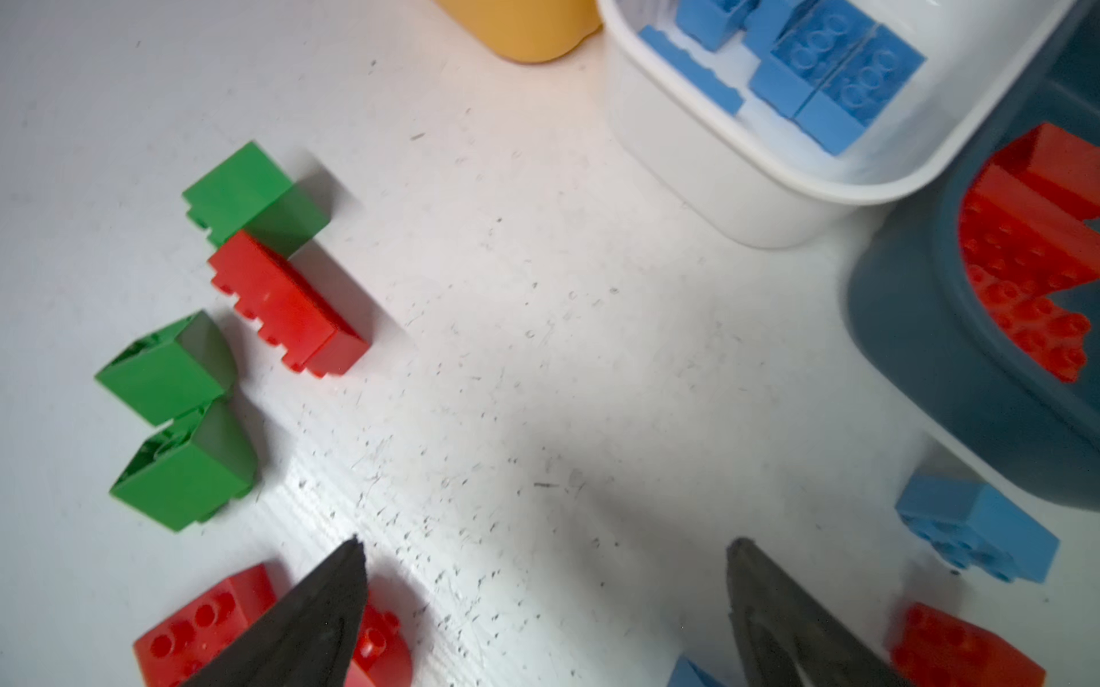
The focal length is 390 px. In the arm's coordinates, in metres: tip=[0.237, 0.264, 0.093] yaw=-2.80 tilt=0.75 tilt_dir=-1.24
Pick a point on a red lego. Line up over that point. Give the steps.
Red lego: at (303, 325)
Spot straight below the gripper: (543, 512)
Gap right in the image ~ -0.098 m
Gap up in the image ~ 0.072 m
Image right, in the arm's axes = (cos(yaw), sin(yaw)) = (cos(-2.80), sin(-2.80)) = (-0.942, -0.335)
Image up, in the arm's axes = (-sin(yaw), cos(yaw)) = (0.335, -0.942)
Move = gap right * image right + gap up * image up = -0.098 * (-0.942, -0.335) + 0.072 * (0.335, -0.942) = (0.116, -0.035) m
Goal = tip + move = (0.237, 0.264) + (0.116, -0.035) = (0.353, 0.229) m
Distance to move = sqrt(0.116**2 + (-0.035)**2) = 0.121 m
Already lined up (within 0.02 m)? 0.121 >= 0.02, so no
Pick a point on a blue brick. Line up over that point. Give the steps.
Blue brick: at (868, 79)
Spot straight below the gripper: (543, 512)
Gap right in the image ~ 0.179 m
Gap up in the image ~ 0.206 m
Image right, in the arm's axes = (cos(yaw), sin(yaw)) = (cos(-2.80), sin(-2.80)) = (-0.942, -0.335)
Image up, in the arm's axes = (-sin(yaw), cos(yaw)) = (0.335, -0.942)
Move = gap right * image right + gap up * image up = 0.179 * (-0.942, -0.335) + 0.206 * (0.335, -0.942) = (-0.100, -0.254) m
Goal = tip + move = (0.237, 0.264) + (-0.100, -0.254) = (0.137, 0.010) m
Distance to move = sqrt((-0.100)**2 + (-0.254)**2) = 0.273 m
Already lined up (within 0.02 m)? 0.273 >= 0.02, so no
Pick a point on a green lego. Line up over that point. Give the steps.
Green lego: at (246, 196)
Spot straight below the gripper: (543, 512)
Gap right in the image ~ -0.131 m
Gap up in the image ~ 0.127 m
Image right, in the arm's axes = (cos(yaw), sin(yaw)) = (cos(-2.80), sin(-2.80)) = (-0.942, -0.335)
Image up, in the arm's axes = (-sin(yaw), cos(yaw)) = (0.335, -0.942)
Move = gap right * image right + gap up * image up = -0.131 * (-0.942, -0.335) + 0.127 * (0.335, -0.942) = (0.166, -0.076) m
Goal = tip + move = (0.237, 0.264) + (0.166, -0.076) = (0.403, 0.188) m
Distance to move = sqrt(0.166**2 + (-0.076)**2) = 0.183 m
Already lined up (within 0.02 m)? 0.183 >= 0.02, so no
